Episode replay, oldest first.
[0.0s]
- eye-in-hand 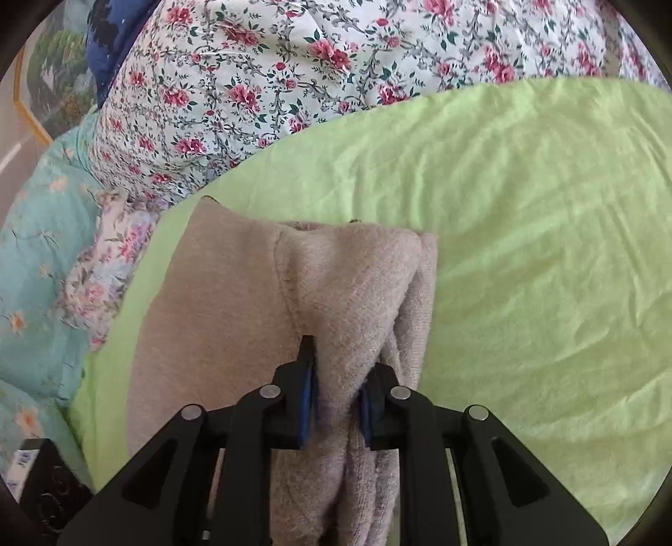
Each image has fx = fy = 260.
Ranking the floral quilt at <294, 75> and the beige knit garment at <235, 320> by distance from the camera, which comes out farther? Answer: the floral quilt
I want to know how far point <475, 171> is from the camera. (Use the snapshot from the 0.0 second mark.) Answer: 6.1 in
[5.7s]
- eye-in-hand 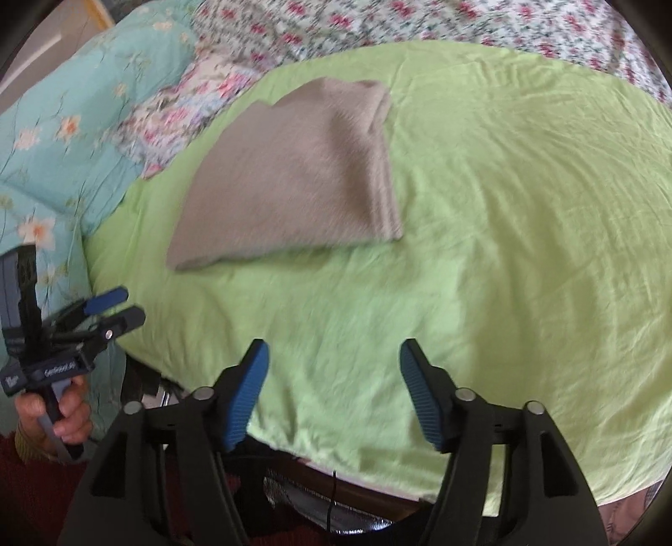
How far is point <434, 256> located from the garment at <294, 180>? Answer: 5.0 in
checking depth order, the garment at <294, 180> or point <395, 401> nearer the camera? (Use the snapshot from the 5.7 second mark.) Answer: point <395, 401>
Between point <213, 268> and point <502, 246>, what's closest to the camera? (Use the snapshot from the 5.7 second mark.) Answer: point <502, 246>
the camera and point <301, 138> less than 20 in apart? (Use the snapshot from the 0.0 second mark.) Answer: yes
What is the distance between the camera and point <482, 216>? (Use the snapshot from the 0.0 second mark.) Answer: 5.6 in
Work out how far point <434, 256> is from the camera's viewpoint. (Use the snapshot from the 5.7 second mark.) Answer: 6.9 in
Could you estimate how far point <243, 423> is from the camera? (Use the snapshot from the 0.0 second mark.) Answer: 2.6 in
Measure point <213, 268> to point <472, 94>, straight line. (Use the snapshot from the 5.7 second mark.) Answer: 16.5 in
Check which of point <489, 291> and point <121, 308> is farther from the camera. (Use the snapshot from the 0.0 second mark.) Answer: point <121, 308>
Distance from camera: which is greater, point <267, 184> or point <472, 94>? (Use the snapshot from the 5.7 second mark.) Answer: point <472, 94>
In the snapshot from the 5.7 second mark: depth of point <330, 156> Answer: 8.0 in
